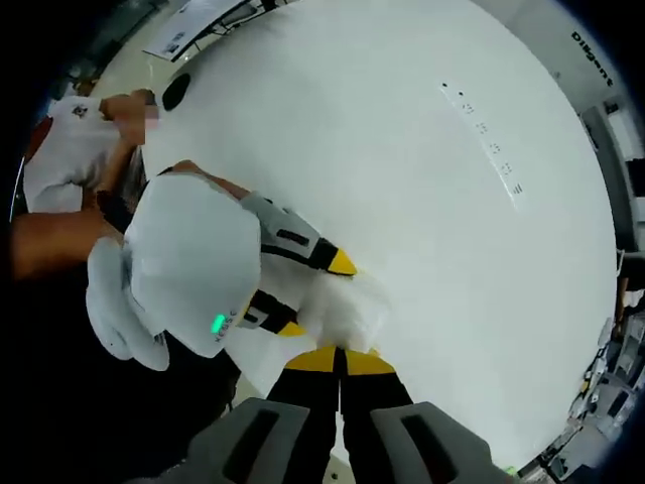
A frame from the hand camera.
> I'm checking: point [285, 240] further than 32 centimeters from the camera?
No.
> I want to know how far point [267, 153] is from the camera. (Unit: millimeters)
304 millimeters.
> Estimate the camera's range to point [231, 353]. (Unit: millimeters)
334 millimeters.
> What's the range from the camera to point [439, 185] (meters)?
0.293 meters.
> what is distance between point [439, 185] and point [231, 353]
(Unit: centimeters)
46.6 centimeters.
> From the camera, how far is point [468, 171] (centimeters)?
28.8 centimeters.
